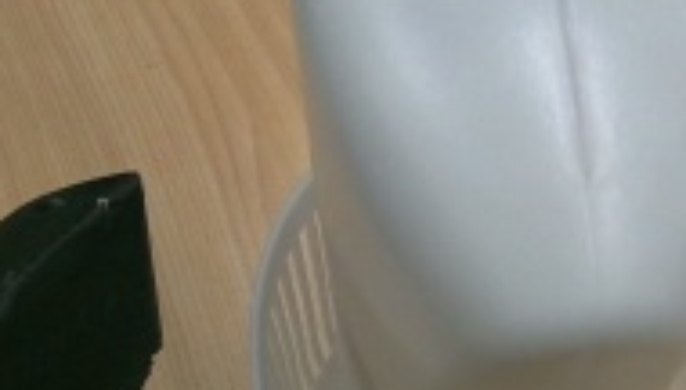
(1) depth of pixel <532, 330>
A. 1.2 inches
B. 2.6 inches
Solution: B.
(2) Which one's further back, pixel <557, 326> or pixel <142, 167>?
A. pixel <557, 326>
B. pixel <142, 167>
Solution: B.
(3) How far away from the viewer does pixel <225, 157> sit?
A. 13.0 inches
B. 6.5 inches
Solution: A.
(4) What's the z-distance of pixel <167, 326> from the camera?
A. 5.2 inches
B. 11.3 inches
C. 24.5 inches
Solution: B.
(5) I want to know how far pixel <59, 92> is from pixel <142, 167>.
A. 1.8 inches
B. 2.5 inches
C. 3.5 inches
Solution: B.
